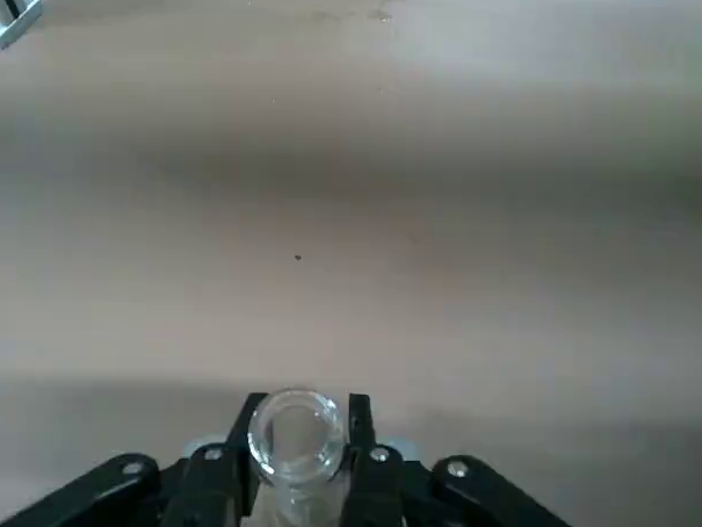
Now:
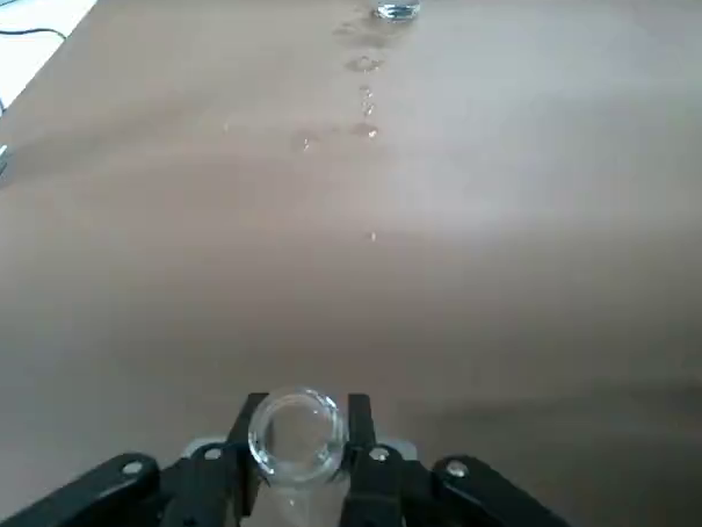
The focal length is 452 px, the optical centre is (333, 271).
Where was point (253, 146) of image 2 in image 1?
[277, 18]
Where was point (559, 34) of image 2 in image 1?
out of view
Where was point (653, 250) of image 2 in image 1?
[641, 116]
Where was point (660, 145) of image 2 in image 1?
[660, 43]
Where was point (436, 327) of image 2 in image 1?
[436, 154]
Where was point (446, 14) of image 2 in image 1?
out of view
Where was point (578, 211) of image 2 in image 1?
[575, 85]
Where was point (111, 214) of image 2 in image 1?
[142, 56]
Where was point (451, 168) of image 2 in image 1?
[461, 47]
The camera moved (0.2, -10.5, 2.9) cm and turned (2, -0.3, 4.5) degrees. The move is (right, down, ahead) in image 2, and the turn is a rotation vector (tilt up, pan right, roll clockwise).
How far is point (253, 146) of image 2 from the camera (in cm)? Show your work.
Match in image 1: (277, 18)
Lens distortion: small
Corrected for the turn = (277, 18) rotated by (-2, 0.3, -4.5) degrees = (262, 43)
Shift in y = 43 − 146 = -103 px
Pixels from centre = 43 − 271 = -228 px
Depth = (focal length × move down − pixels from centre × move ahead) / shift = (452 × (-10.5) − (-228) × 2.9) / (-103) = (-4746 − (-661.2)) / (-103) = -4084.8 / (-103) = 39.7 cm
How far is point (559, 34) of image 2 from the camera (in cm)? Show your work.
Match in image 1: out of view, so can't triangulate
Depth ≈ 51.0 cm
